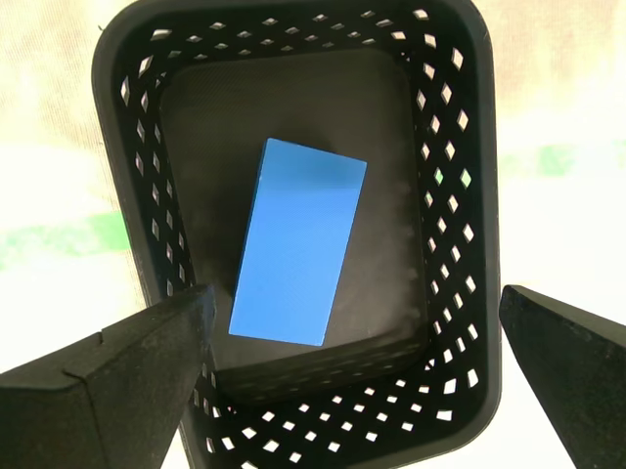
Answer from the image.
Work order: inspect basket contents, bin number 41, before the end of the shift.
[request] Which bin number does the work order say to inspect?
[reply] The work order says to inspect bin number 41.
[request] depth from camera for the block @ x=298, y=254
(Unit: cm) Round it.
[reply] roughly 15 centimetres
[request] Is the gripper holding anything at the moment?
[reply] No, its jaws are open and nothing is held between them.
[request] depth check: the basket @ x=460, y=195 beyond the spot at pixel x=544, y=97?
[reply] no
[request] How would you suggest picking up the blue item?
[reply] Grip it by its long sides
[request] Depth to the spot at pixel x=472, y=143, please. (Unit: cm) Round it.
[reply] roughly 15 centimetres
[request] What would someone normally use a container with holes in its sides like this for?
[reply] It is normally used for storing or carrying small items.
[request] is the spot at pixel x=455, y=264 further away than 10 centimetres from cam
[reply] yes
